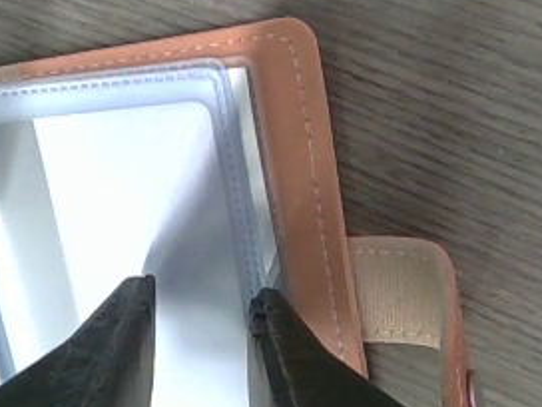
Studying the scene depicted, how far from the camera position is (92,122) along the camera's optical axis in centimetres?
14.6

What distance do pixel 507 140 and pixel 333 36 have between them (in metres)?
0.03

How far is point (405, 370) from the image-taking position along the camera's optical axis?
15.1 cm

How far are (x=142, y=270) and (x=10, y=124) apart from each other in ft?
0.13

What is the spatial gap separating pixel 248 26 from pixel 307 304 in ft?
0.17

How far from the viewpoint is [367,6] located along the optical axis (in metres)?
0.13

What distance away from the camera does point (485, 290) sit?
14.2 cm

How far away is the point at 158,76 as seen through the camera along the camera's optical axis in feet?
0.46

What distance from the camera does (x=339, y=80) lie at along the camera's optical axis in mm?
136

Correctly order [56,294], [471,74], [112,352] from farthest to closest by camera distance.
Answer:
[56,294], [471,74], [112,352]

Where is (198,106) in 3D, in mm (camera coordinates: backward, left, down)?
(-140, 13, -17)

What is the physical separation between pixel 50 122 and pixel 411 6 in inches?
2.75

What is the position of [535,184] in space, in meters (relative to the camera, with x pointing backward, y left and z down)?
(-0.133, -0.044, -0.003)

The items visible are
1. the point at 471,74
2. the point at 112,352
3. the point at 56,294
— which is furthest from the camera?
the point at 56,294

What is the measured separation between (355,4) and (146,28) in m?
0.04

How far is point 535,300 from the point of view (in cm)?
14.0

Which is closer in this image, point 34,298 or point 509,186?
point 509,186

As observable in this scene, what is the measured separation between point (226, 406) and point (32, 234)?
54mm

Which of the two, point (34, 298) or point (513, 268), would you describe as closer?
point (513, 268)

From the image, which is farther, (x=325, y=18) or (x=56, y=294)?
(x=56, y=294)

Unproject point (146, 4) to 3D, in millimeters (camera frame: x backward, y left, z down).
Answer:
(-141, 23, -36)

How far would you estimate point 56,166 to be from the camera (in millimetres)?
151

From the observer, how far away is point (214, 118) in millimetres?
140
